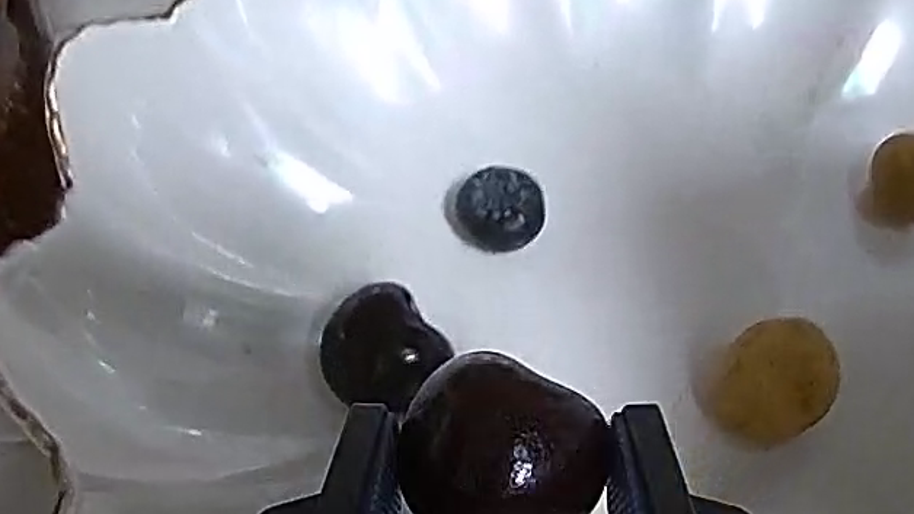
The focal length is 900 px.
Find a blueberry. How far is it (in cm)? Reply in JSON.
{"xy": [499, 207], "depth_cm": 21.8}
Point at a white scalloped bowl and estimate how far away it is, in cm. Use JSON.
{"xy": [654, 10], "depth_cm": 26.1}
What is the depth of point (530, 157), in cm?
24.1
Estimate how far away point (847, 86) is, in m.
0.249
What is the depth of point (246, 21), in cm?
21.4
